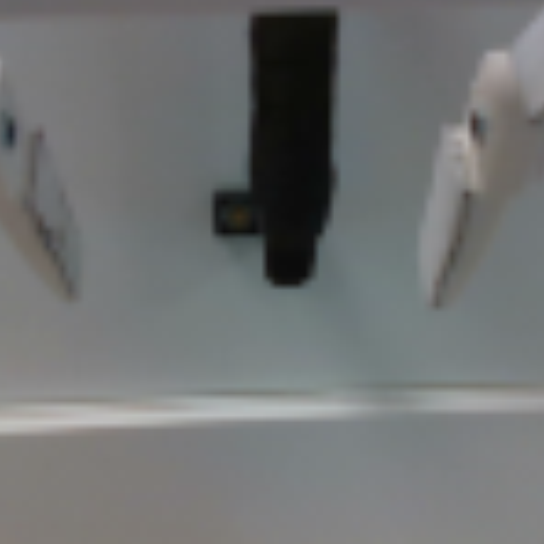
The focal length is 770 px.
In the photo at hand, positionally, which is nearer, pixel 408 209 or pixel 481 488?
pixel 408 209

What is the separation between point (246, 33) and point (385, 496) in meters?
0.239

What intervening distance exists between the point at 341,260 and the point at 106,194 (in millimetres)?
111

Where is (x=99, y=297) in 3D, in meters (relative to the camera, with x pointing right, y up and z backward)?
(-0.080, -0.012, -0.360)

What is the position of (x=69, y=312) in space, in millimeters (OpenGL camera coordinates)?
(-94, -19, -362)

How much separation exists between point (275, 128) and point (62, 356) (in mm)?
173

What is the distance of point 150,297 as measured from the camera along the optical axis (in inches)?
14.25

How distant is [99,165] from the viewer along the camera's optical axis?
33.5 centimetres

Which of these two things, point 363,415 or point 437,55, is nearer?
point 437,55

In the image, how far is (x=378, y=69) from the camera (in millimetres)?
324

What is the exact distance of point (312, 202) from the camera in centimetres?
27.0

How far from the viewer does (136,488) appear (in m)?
0.383

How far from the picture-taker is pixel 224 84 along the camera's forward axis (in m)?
0.324

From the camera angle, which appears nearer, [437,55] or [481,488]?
[437,55]

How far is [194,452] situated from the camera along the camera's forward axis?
14.91 inches

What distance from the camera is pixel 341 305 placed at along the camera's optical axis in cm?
37.0

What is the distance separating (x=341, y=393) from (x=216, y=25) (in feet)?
0.609

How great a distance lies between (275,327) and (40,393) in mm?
117

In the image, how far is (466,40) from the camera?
0.321 meters

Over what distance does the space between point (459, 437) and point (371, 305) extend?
8.4 centimetres

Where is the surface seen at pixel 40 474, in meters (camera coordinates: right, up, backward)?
(-0.111, -0.097, -0.375)
